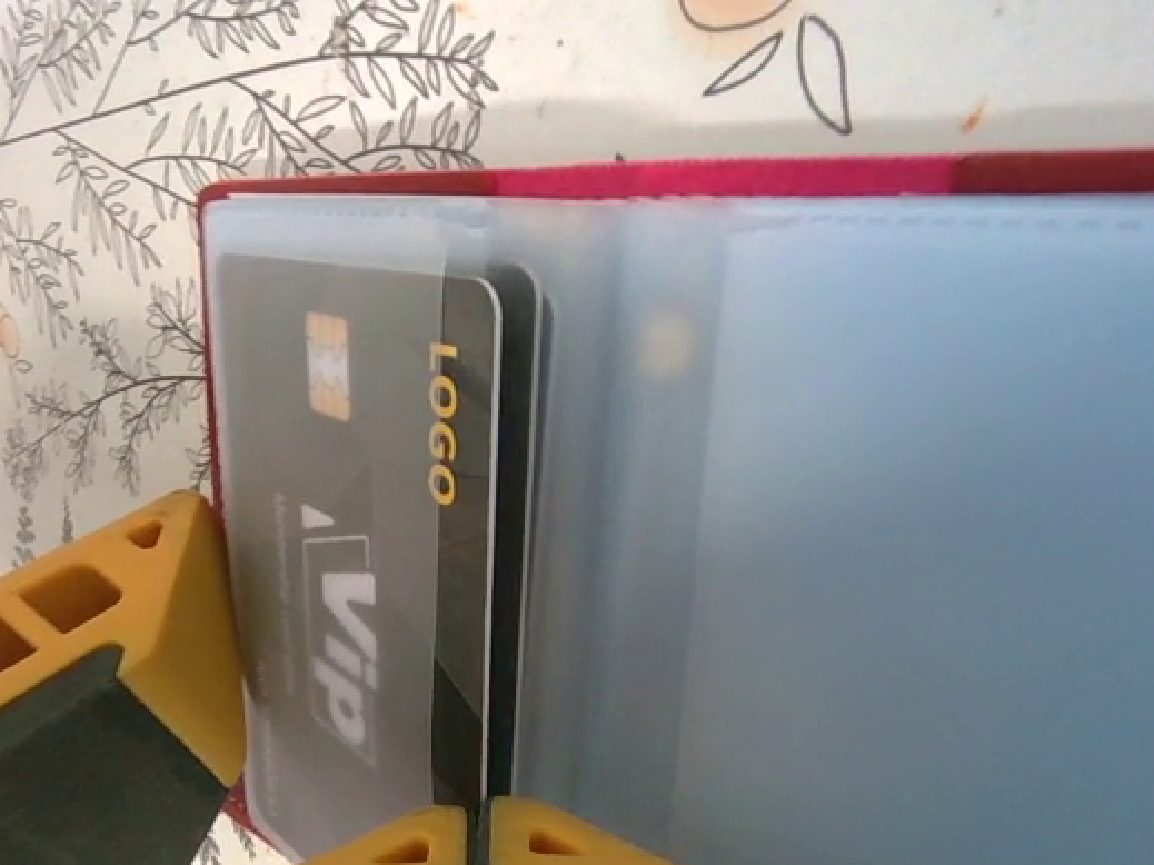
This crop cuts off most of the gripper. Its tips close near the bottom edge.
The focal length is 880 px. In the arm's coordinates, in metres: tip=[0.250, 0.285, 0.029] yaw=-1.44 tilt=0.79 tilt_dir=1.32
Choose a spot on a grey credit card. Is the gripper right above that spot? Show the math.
Grey credit card: at (350, 557)
Where the gripper would land: (558, 805)
Error right in the image: about -0.024 m
Error up in the image: about 0.028 m
Image right, in the arm's axes = (cos(yaw), sin(yaw)) = (cos(-1.44), sin(-1.44)) = (0.130, -0.991)
Image up, in the arm's axes = (-sin(yaw), cos(yaw)) = (0.991, 0.130)
Move = error right * image right + error up * image up = -0.024 * (0.130, -0.991) + 0.028 * (0.991, 0.130) = (0.025, 0.027) m
New position = tip + move = (0.250, 0.285) + (0.025, 0.027) = (0.275, 0.312) m
Length of the move = sqrt(0.025^2 + 0.027^2) = 0.037 m
Lined up (within 0.02 m)? 0.037 >= 0.02, so no
